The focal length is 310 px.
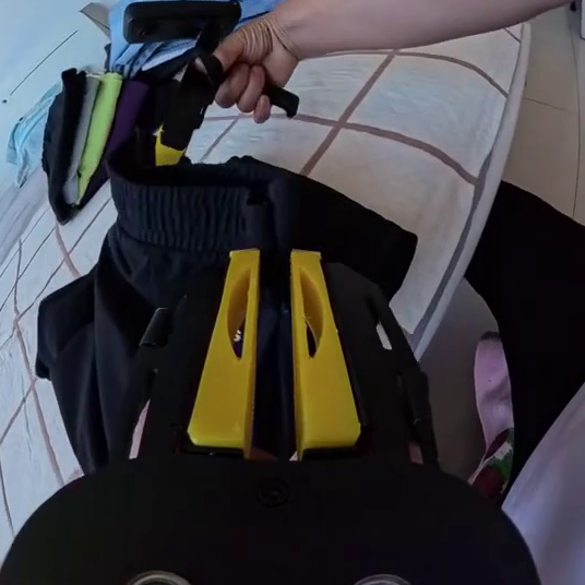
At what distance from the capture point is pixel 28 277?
2.201ft

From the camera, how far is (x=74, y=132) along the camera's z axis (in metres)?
0.585

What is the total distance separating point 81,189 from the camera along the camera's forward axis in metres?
0.686

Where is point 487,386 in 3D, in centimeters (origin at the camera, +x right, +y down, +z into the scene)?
(36.6, 18.2, 50.4)

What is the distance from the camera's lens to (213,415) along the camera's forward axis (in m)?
0.068

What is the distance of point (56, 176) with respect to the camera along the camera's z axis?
0.611 metres

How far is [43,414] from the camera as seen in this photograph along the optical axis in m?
0.409

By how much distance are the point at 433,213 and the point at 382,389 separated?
0.356 metres

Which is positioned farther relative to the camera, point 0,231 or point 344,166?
point 0,231

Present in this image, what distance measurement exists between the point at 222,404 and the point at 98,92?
0.885 meters

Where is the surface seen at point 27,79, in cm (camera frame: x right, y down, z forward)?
(-207.3, -164.4, 142.1)

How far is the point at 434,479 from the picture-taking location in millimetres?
54

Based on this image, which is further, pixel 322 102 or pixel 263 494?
pixel 322 102

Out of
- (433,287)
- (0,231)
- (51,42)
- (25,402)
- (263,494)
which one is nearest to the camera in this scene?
(263,494)

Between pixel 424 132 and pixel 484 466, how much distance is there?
0.517 meters

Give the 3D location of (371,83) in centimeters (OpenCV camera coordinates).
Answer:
(15.1, -36.3, 45.5)

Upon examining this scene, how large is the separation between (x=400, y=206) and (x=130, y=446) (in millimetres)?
383

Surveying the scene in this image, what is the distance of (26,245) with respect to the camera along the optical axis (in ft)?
2.639

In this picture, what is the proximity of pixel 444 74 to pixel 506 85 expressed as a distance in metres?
0.135

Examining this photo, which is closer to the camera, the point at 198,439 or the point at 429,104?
the point at 198,439

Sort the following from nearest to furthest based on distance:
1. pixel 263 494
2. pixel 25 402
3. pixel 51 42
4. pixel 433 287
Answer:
pixel 263 494, pixel 433 287, pixel 25 402, pixel 51 42

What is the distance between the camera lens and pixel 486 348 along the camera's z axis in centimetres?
54.5

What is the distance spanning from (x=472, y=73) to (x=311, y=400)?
614 mm
